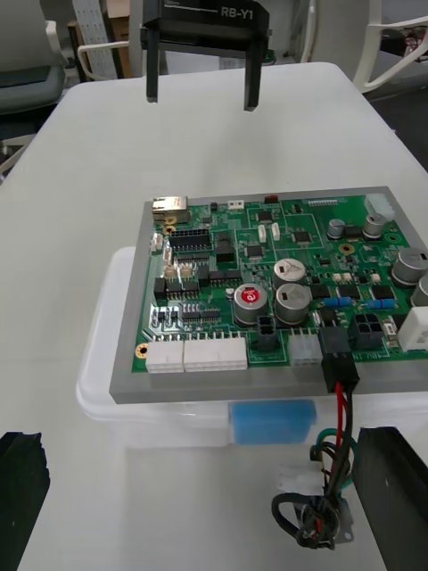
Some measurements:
Q1. What is the distance between the camera and the black plug seen at (339, 369)?
a) 10.7 cm
b) 15.7 cm
A1. b

Q2. What is the distance between the camera and pixel (322, 79)?
a) 84.9 cm
b) 183.5 cm
c) 39.3 cm
d) 396.5 cm
A2. a

Q3. What is the distance between the camera and pixel (294, 53)?
a) 253.7 cm
b) 372.8 cm
A3. a

Q4. What is the distance between the camera and pixel (344, 356)?
a) 8.3 cm
b) 16.1 cm
A4. b

Q5. What is the distance between the camera and pixel (366, 80)?
a) 99.5 cm
b) 196.3 cm
c) 70.8 cm
d) 139.8 cm
A5. d

Q6. What is the distance between the camera and pixel (292, 303)?
a) 36.7 cm
b) 18.0 cm
c) 8.8 cm
d) 4.3 cm
A6. b

